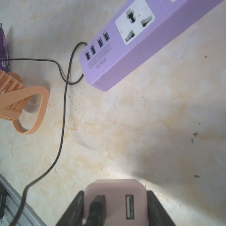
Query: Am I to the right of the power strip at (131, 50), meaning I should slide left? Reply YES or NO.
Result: NO.
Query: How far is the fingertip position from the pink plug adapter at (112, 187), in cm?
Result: 2.0
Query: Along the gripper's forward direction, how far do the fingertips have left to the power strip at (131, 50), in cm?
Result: 7.3
